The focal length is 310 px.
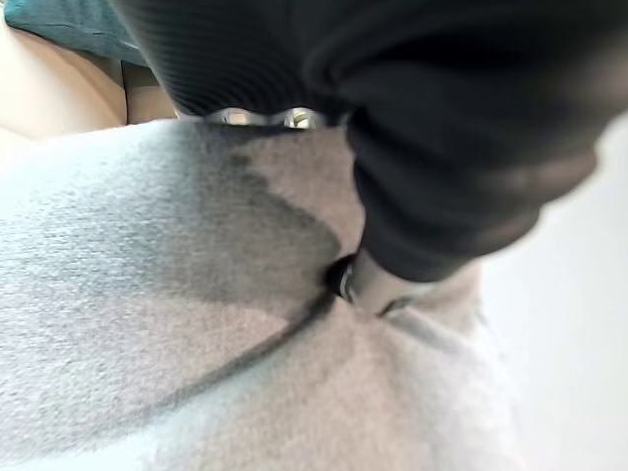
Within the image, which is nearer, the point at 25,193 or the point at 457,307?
the point at 25,193

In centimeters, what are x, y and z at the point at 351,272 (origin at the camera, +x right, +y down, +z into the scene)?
(1.3, 1.2, 10.2)

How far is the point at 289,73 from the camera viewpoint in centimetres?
7.4

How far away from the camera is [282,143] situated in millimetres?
114

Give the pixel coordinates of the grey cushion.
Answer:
(197, 323)

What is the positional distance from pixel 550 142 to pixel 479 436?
0.122 m

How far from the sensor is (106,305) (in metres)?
0.085

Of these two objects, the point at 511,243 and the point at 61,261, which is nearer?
the point at 511,243

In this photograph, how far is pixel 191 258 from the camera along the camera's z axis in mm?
101

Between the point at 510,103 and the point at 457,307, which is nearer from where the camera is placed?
the point at 510,103

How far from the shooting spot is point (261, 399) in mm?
100

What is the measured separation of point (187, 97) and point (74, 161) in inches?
1.59

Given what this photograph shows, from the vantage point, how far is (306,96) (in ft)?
0.276

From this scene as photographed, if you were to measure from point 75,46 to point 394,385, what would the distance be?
684 millimetres

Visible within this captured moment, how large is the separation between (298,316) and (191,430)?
0.047 m

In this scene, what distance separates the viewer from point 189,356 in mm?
93

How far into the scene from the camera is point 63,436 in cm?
7.8

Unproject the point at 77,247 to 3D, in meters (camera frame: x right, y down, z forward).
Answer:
(-0.065, 0.003, 0.088)
